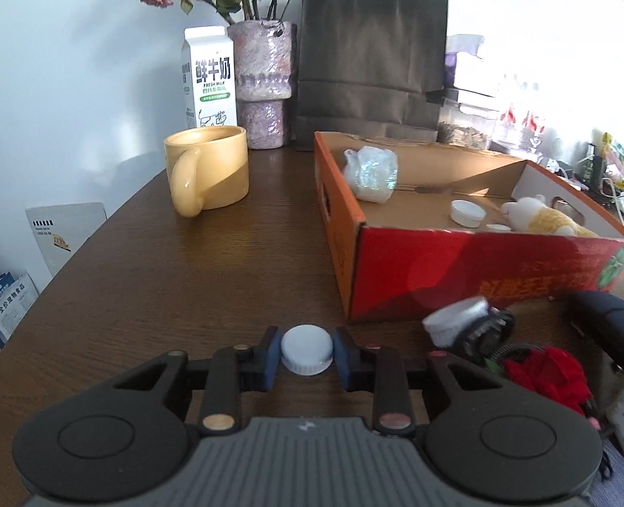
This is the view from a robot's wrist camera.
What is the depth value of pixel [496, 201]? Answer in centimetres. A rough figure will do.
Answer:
38
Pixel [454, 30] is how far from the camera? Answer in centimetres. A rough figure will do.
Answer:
45
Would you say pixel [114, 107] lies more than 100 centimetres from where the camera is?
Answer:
no
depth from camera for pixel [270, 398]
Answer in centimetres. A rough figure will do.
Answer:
14
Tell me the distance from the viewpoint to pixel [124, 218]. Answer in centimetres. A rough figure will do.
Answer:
30
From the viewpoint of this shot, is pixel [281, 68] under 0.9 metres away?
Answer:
yes
